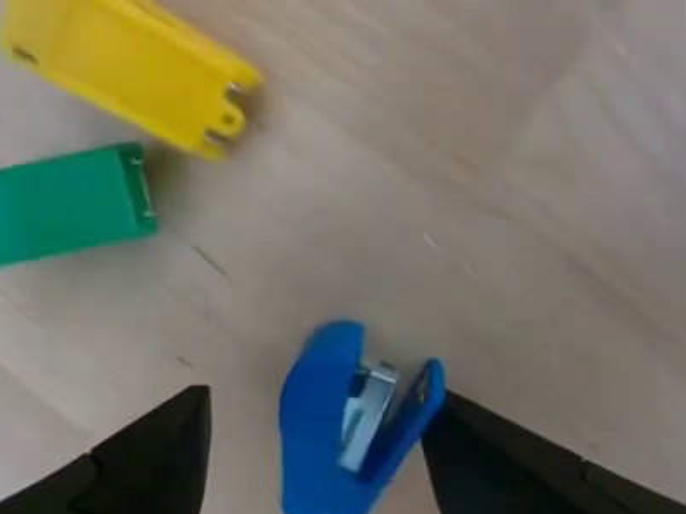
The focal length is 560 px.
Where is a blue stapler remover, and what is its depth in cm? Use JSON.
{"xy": [349, 436], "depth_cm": 10.3}
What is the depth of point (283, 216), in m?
0.107
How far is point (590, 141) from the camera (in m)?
0.089
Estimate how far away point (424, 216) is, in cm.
10.0
